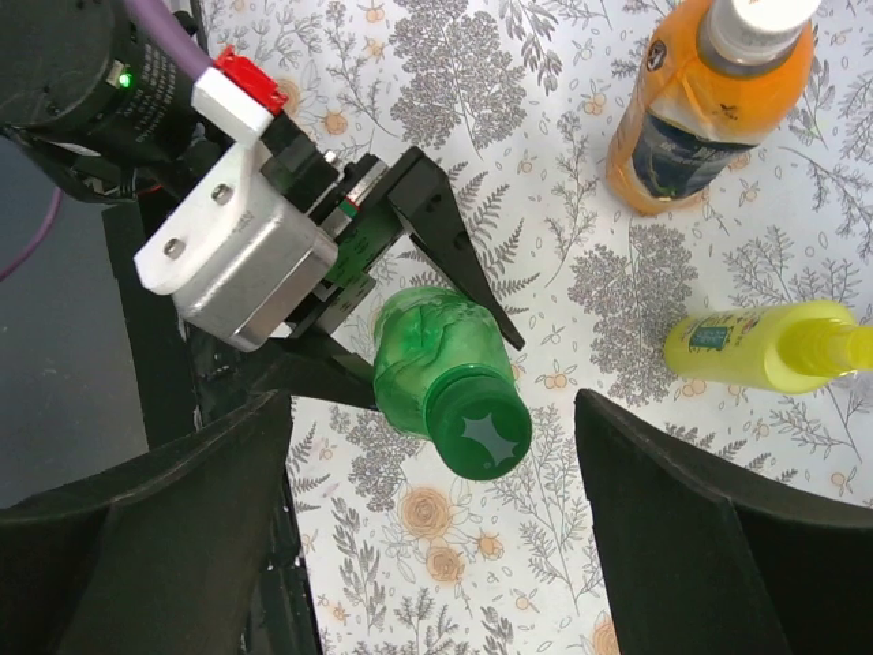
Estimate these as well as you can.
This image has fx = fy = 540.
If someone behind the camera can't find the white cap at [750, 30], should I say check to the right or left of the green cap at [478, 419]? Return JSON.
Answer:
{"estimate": "right"}
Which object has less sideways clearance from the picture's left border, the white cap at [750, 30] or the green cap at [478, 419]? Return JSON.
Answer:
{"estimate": "the green cap"}
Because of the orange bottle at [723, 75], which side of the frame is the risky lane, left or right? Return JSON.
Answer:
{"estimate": "right"}
